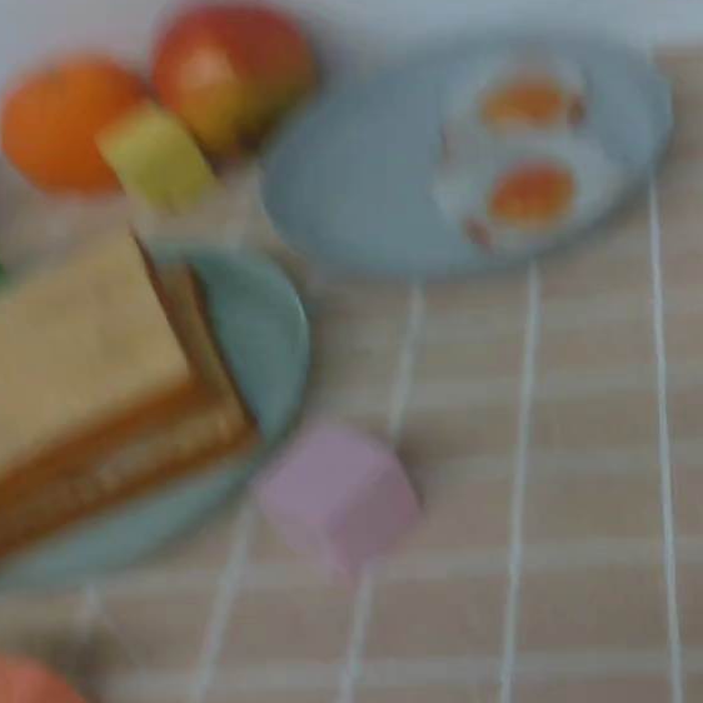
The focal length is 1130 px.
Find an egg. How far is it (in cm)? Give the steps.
Position in the image: (518, 195)
Edge pixels: (445, 217), (620, 166)
Span in the image = sqrt((620 - 445)^2 + (217 - 166)^2) = 182 px
Physical span: about 7.6 cm
Depth = focal length * physical span / span in the image = 1130 * 7.6 / 182 = 47.2 cm
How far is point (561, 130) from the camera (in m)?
0.500
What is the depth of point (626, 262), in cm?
44.7
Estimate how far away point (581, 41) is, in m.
0.542
